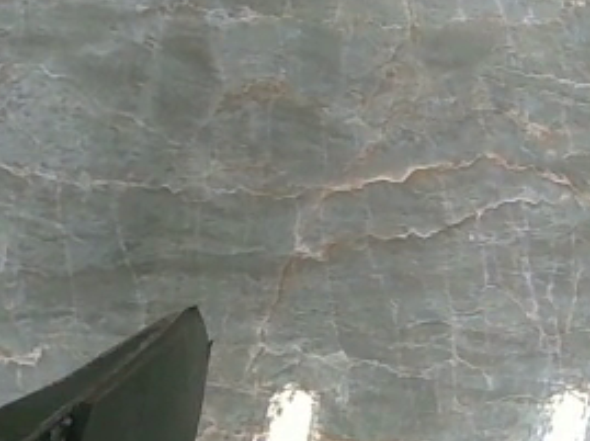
closer one? the spot at pixel (55,406) / the spot at pixel (356,431)
Options: the spot at pixel (55,406) | the spot at pixel (356,431)
the spot at pixel (55,406)

How much distance separates the camera from the spot at pixel (323,391)?
Options: 3 cm | 30 cm | 14 cm | 7 cm
30 cm

Roughly how far is the spot at pixel (55,406) from the spot at pixel (323,391) in the actual scene?
Options: 10 cm | 20 cm | 40 cm
20 cm

How far back from the lens is the spot at pixel (433,117)?
Options: 31 cm | 15 cm | 7 cm
31 cm

I want to know how far the spot at pixel (128,141) is from the camera.
Options: 105 cm | 28 cm | 54 cm | 15 cm
28 cm

